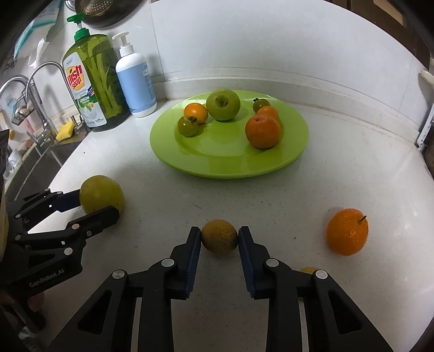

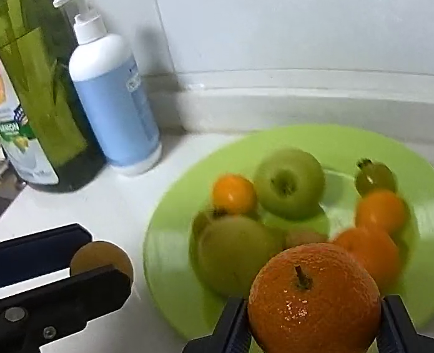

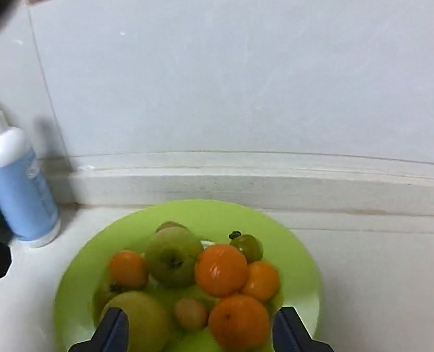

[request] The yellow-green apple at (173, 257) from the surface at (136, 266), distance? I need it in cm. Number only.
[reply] 3.5
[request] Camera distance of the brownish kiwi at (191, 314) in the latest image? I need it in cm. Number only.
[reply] 21.7
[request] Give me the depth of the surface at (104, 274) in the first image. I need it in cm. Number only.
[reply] 11.8
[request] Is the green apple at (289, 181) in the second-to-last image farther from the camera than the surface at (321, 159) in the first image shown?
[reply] Yep
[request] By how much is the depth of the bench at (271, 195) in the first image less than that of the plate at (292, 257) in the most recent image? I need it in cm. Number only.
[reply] 10.6
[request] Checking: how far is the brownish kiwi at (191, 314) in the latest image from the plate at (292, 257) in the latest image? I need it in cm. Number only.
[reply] 10.3
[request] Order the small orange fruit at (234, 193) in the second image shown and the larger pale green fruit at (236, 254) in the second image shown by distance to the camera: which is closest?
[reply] larger pale green fruit
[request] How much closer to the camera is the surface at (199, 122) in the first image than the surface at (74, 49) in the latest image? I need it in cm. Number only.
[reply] 5.9
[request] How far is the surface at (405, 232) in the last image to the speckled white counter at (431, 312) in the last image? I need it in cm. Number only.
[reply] 10.5
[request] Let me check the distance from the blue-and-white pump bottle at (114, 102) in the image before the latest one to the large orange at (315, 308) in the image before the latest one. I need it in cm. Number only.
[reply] 28.0
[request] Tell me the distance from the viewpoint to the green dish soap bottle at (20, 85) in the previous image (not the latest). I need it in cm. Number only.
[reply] 31.4
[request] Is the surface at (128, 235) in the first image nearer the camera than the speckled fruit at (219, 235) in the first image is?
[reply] Nope
